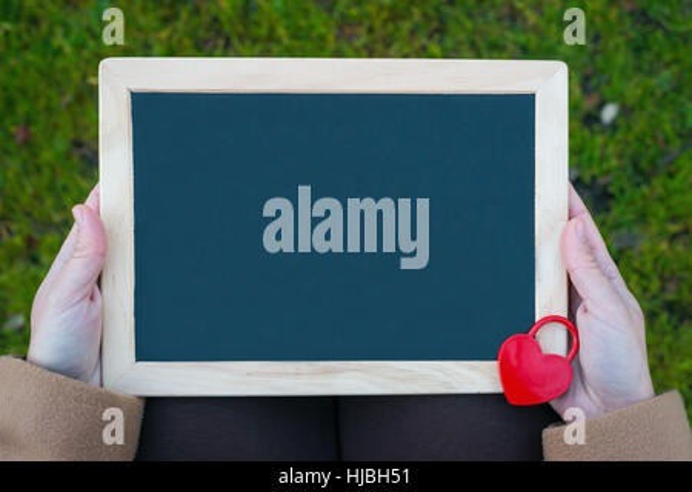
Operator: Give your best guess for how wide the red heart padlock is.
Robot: Approx. 0.049 m.
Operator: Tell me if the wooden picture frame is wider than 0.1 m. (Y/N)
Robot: Y.
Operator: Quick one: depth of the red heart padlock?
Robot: Approx. 0.592 m.
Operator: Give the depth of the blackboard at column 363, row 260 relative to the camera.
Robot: Approx. 0.595 m.
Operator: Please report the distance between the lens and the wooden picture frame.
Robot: Approx. 0.589 m.
